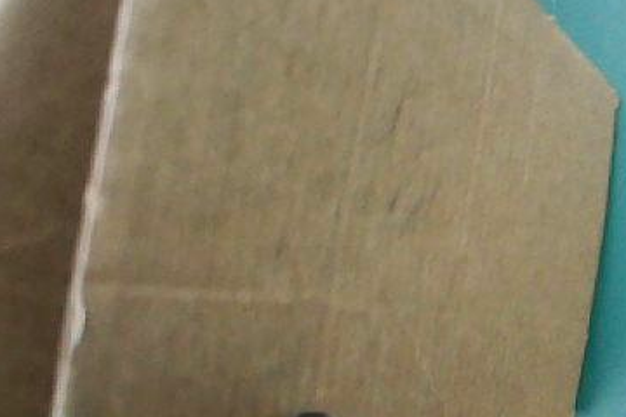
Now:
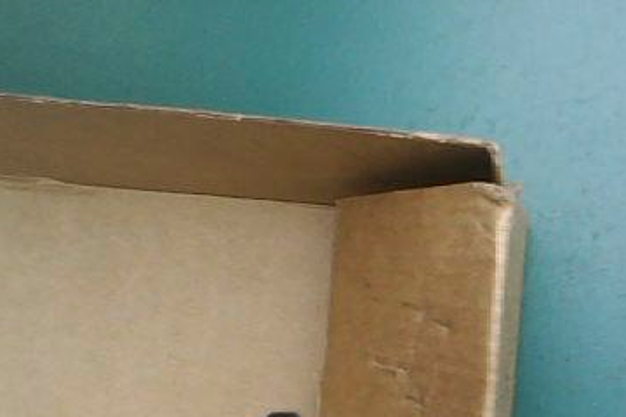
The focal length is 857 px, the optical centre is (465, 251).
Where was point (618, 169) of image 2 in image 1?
out of view
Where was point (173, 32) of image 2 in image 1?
out of view
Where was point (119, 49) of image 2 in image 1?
out of view
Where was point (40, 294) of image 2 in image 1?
out of view
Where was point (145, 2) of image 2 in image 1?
out of view
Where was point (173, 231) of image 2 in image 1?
out of view
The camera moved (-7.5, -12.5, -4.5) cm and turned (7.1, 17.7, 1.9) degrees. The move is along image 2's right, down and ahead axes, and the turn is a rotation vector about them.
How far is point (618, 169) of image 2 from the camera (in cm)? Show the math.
Match in image 1: out of view, so can't triangulate
Estimated depth ≈ 31.9 cm
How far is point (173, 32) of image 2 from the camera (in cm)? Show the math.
Match in image 1: out of view, so can't triangulate
Estimated depth ≈ 34.4 cm
